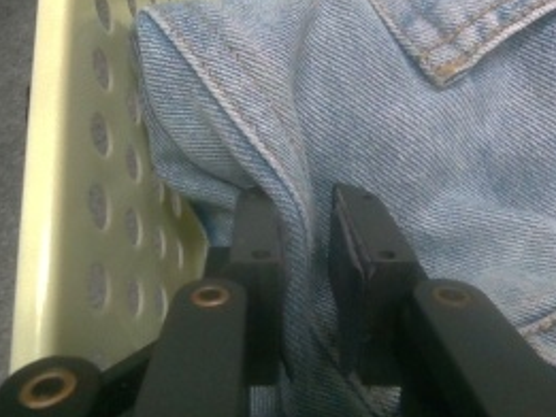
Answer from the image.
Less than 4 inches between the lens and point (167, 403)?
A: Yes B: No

A

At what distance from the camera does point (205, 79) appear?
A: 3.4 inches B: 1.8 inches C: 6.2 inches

A

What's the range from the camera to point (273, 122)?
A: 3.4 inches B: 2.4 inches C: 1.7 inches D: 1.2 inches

A

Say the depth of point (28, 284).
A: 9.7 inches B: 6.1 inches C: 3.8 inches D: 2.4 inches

D

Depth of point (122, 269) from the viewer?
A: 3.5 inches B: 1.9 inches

A

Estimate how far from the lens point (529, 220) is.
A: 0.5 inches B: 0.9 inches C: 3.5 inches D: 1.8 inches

C

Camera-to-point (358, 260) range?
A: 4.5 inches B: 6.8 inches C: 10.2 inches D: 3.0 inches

D

